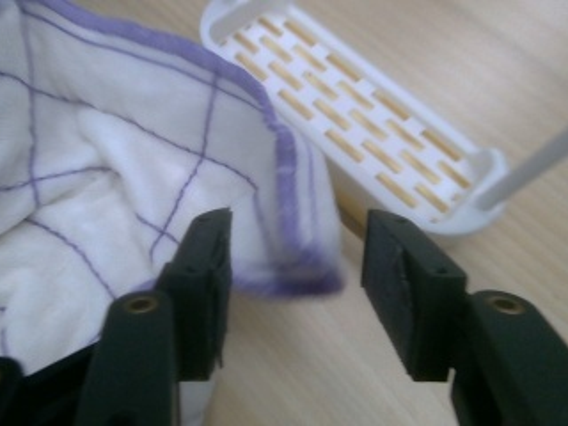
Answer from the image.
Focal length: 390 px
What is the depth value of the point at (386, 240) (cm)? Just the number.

9.0

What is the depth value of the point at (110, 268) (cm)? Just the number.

14.7

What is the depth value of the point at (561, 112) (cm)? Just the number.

22.4

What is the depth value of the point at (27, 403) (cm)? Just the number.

5.4

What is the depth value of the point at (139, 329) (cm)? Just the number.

6.0

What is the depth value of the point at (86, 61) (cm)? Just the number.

15.5

